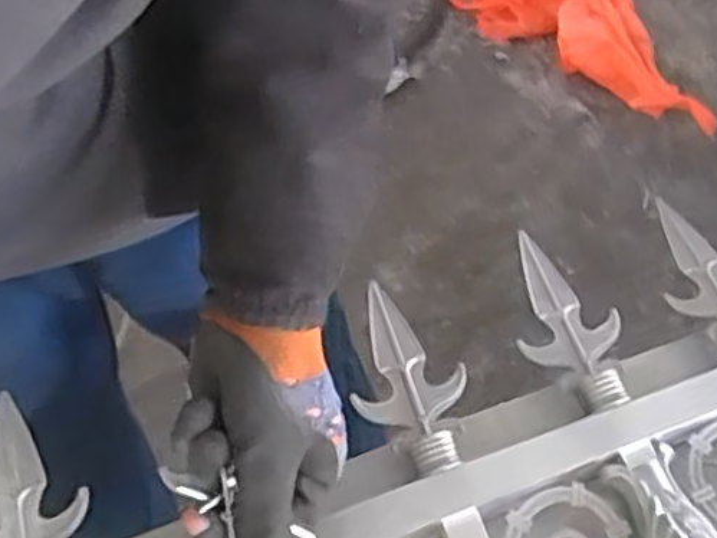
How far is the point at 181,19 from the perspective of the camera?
0.500 meters

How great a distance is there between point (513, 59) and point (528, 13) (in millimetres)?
121

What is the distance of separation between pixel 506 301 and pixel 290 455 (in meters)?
1.027

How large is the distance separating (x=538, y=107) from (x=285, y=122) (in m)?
1.295

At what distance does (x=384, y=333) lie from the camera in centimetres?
68.1

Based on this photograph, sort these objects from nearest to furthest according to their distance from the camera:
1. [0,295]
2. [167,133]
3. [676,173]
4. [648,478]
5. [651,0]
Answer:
[167,133] → [648,478] → [0,295] → [676,173] → [651,0]

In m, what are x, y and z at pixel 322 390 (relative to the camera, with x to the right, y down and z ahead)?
(-0.017, 0.062, 0.464)

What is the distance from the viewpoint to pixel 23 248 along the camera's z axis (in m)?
0.543

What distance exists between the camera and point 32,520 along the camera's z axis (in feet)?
2.024

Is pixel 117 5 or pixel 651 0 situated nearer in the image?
pixel 117 5

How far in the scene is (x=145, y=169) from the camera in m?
0.549

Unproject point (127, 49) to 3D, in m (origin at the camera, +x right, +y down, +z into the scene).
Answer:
(-0.126, -0.121, 0.493)

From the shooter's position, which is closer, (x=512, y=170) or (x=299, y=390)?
(x=299, y=390)

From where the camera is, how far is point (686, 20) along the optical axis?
1771mm

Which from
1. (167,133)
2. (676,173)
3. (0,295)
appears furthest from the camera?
(676,173)

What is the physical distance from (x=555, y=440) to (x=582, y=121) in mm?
1088

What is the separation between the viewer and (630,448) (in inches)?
24.02

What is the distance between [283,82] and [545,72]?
4.404 feet

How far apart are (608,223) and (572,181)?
101 millimetres

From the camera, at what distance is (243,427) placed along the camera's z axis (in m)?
0.448

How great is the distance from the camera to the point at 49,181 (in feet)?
1.719

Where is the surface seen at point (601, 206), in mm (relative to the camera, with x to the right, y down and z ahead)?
(438, -112, 1528)
